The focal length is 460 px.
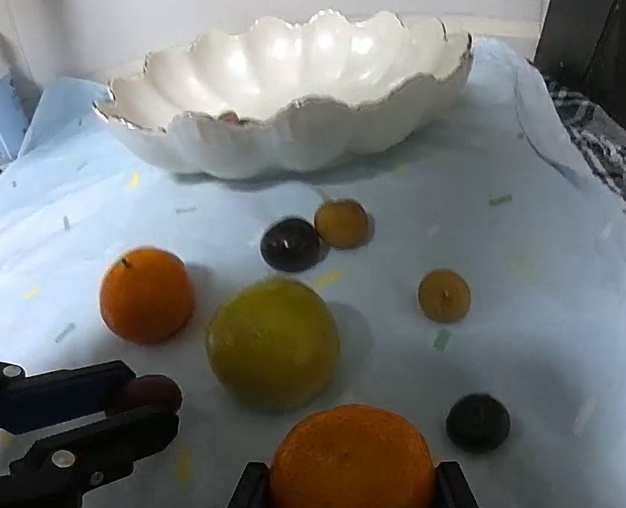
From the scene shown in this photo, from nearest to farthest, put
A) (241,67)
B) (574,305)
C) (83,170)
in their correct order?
(574,305) → (83,170) → (241,67)

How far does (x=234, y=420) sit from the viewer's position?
16.1 cm

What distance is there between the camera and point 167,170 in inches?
11.73

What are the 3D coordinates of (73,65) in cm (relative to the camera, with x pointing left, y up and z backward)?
(27.7, 23.3, -45.4)

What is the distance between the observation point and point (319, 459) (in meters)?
0.098

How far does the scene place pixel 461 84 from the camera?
0.276 meters

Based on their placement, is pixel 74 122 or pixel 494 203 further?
pixel 74 122

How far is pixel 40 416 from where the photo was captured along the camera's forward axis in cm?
12.9

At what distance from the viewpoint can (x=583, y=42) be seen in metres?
0.324

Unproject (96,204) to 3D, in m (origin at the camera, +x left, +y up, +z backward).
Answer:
(0.159, 0.042, -0.313)

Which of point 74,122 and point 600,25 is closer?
point 600,25

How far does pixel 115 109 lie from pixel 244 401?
0.260 m

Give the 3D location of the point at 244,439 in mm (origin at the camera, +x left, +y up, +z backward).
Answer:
(26, -65, -154)

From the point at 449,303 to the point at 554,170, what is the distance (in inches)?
5.89

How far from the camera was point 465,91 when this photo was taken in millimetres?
370

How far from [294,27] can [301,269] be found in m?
0.318

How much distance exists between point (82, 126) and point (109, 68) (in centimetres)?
7.2

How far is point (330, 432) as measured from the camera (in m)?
0.104

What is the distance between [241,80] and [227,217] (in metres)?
0.215

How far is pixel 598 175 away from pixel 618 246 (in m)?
0.108

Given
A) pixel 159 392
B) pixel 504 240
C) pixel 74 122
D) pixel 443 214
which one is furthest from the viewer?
pixel 74 122

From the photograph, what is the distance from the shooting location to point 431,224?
233 millimetres

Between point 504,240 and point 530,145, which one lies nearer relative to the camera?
point 504,240
